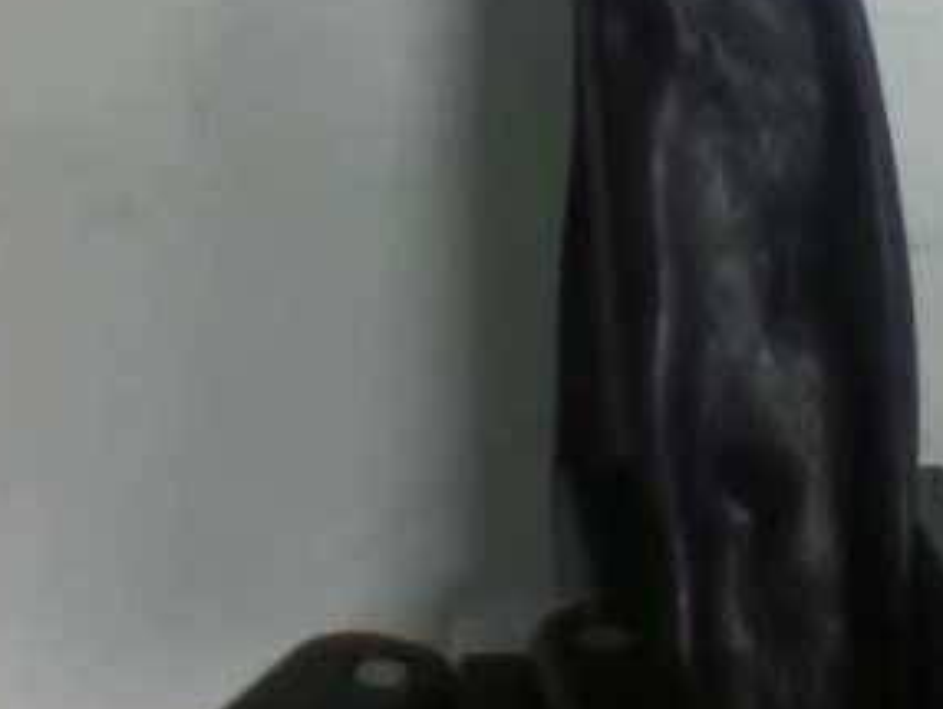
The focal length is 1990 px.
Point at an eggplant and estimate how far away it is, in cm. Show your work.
Pixel: (736, 357)
Opposite edges: (574, 158), (887, 148)
Apparent size = √((887 - 574)² + (158 - 148)²) = 313 px
Physical size ≈ 2.7 cm
Depth = focal length · physical size / apparent size = 1990 · 2.7 / 313 = 17.2 cm
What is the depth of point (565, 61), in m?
0.24
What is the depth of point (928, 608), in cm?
15.6
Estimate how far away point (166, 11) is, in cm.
23.7
